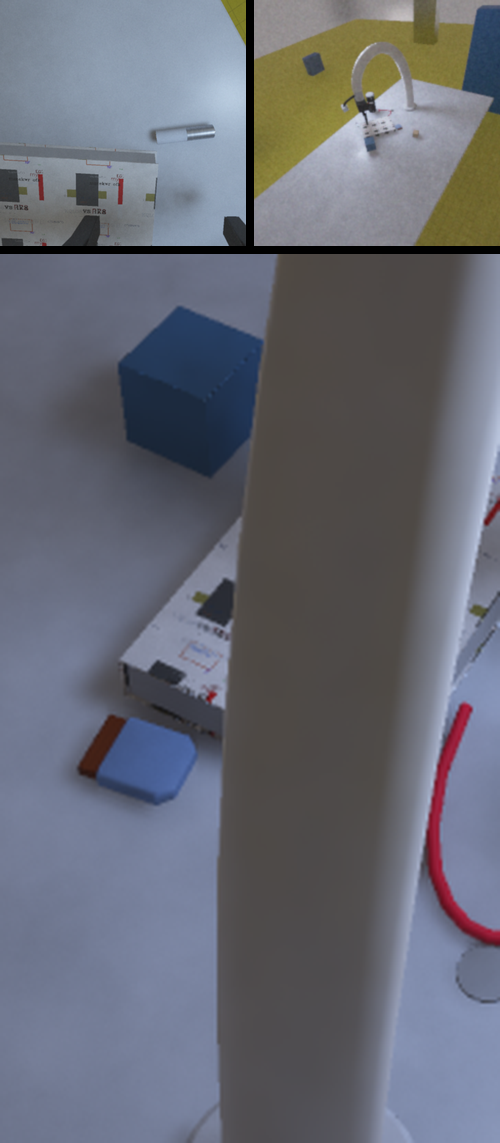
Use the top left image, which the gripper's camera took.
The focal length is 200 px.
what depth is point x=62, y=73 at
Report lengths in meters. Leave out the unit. 0.158
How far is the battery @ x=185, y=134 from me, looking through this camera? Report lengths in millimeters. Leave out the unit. 146
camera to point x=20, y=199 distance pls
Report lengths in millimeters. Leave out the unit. 155
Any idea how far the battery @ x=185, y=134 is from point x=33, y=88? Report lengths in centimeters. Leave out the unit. 11.9
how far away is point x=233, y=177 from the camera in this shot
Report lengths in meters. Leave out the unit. 0.159
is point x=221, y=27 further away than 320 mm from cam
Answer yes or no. No
